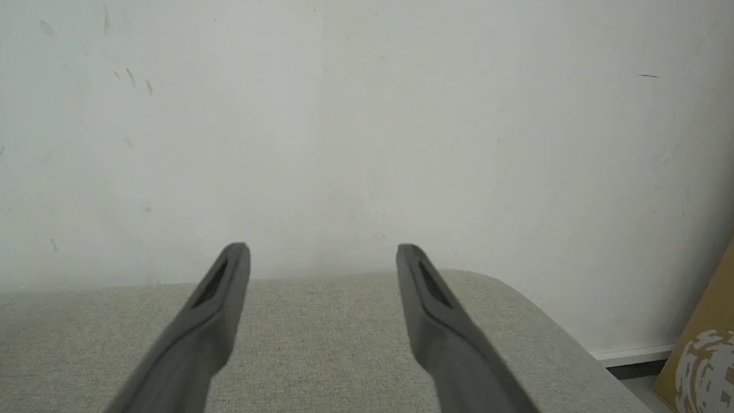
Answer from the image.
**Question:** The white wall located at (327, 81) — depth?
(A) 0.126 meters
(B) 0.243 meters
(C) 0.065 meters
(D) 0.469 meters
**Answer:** (D)

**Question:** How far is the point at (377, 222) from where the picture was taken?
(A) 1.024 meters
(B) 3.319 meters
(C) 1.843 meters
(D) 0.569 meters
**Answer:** (D)

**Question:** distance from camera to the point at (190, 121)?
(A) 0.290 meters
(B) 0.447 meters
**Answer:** (B)

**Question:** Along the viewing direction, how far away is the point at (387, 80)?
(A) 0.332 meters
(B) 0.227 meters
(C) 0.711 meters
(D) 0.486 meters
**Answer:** (D)

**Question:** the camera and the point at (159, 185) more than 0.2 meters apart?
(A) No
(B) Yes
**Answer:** (B)

